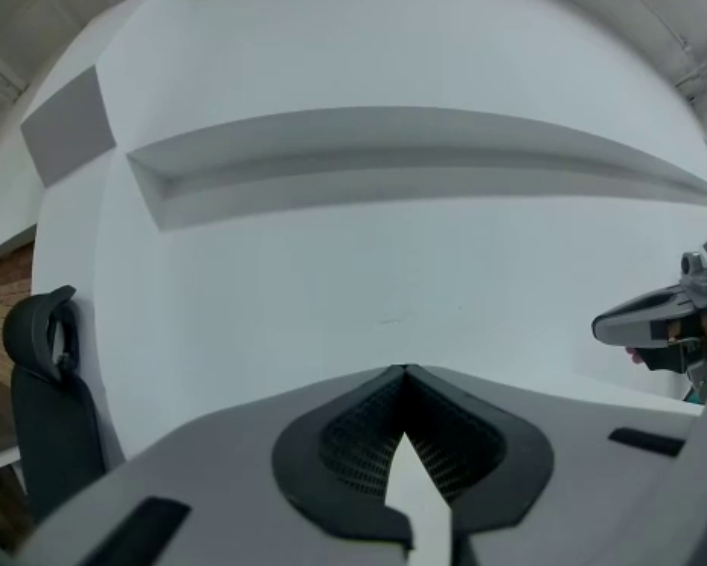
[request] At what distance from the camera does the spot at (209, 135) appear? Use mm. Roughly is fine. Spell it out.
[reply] four hundred twenty millimetres
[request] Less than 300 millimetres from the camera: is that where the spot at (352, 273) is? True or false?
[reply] false
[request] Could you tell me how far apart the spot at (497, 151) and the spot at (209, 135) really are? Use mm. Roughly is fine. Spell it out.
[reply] seven hundred eighty-seven millimetres
